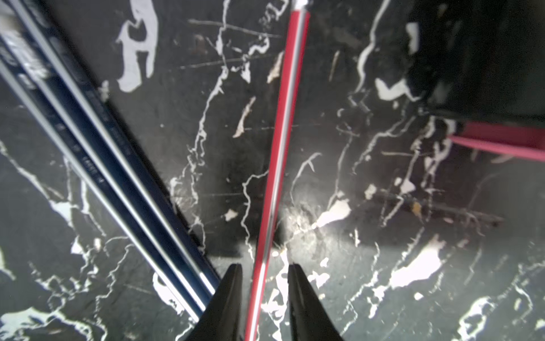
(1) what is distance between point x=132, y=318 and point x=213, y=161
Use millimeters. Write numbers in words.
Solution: One hundred one millimetres.
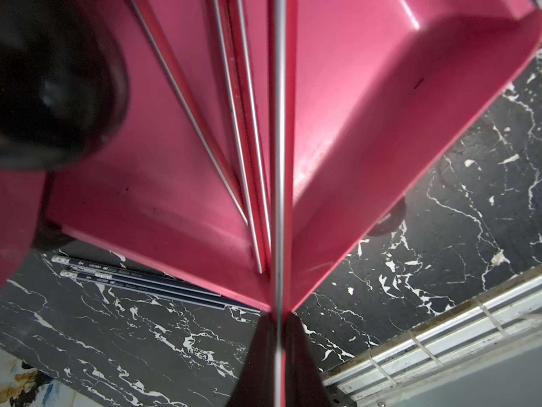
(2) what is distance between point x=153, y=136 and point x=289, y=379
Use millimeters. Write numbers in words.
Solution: One hundred thirteen millimetres.
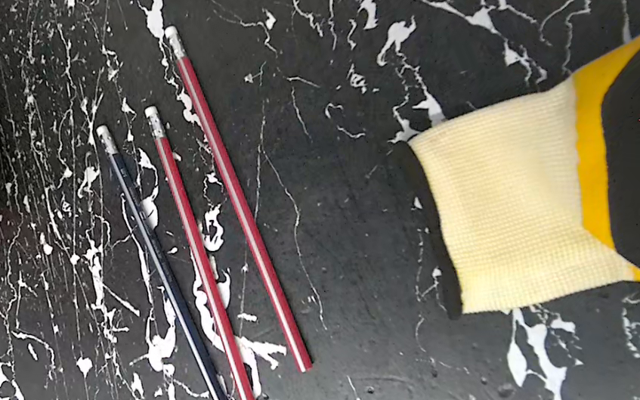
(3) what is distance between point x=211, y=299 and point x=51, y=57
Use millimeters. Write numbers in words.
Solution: One hundred eighty-seven millimetres.
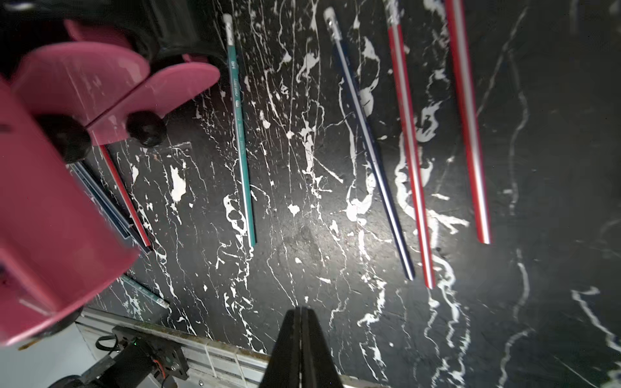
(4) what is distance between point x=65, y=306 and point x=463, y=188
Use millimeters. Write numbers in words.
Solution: Two hundred six millimetres.
